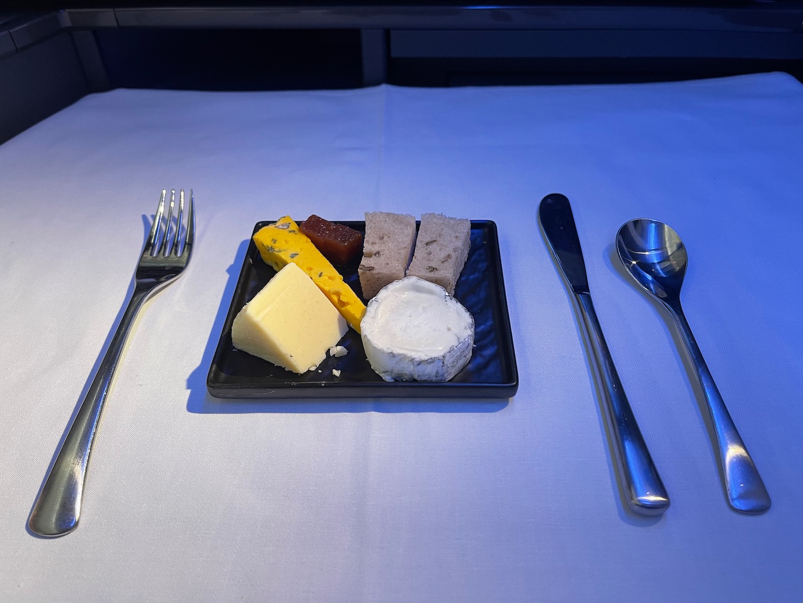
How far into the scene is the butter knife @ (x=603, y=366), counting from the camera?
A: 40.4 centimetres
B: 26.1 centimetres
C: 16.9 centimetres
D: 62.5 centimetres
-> B
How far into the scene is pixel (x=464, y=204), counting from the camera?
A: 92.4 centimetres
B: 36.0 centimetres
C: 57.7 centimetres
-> B
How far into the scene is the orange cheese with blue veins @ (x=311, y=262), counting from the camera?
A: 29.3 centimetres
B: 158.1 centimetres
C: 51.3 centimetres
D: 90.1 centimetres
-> A
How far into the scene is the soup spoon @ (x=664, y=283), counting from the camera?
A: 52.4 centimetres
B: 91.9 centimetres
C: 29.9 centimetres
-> C
